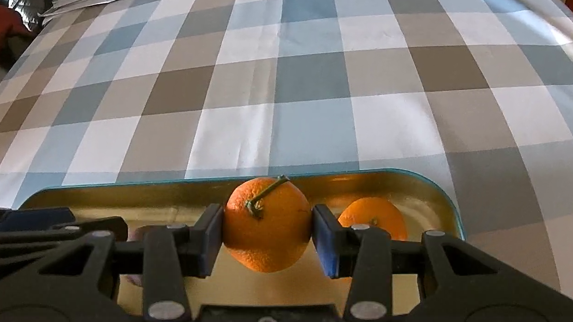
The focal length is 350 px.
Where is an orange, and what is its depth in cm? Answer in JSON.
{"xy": [266, 234], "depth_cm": 12.1}
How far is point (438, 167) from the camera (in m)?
0.214
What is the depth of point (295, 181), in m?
0.195
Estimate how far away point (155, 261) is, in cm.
7.2
